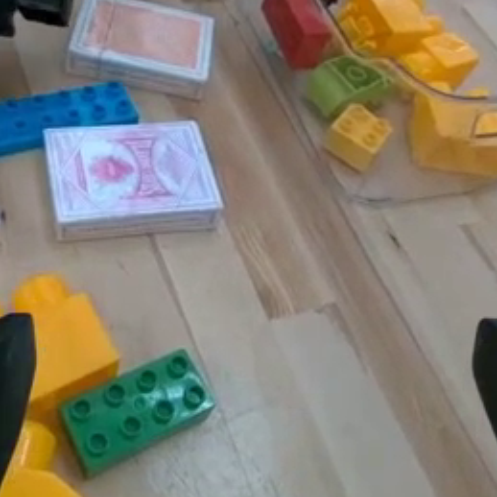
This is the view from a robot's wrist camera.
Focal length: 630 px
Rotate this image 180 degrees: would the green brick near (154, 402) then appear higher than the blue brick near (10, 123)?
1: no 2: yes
2
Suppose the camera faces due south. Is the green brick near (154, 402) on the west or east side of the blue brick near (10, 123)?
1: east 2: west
2
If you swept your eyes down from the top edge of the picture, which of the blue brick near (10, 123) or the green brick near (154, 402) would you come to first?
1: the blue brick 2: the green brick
1
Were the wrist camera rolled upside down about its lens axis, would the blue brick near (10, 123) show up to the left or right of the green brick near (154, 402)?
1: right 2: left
1
